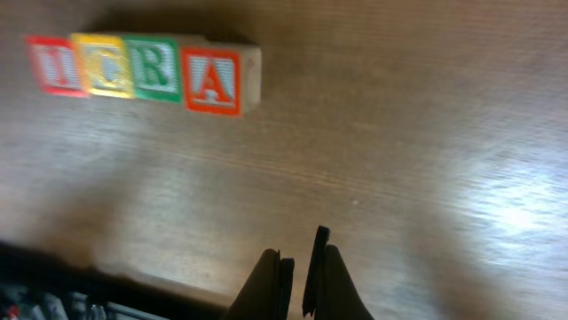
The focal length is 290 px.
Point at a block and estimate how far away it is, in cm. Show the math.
Position in the image: (51, 53)
Endpoints: (47, 38), (63, 94)
Size in pixels = sqrt((63 - 47)^2 + (94 - 38)^2) = 58 px
Physical size: about 2.9 cm
Distance from the camera = focal length * physical size / size in pixels = 290 * 2.9 / 58 = 14.5 cm
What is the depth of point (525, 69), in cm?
12.8
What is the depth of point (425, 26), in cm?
13.0
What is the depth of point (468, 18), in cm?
12.5
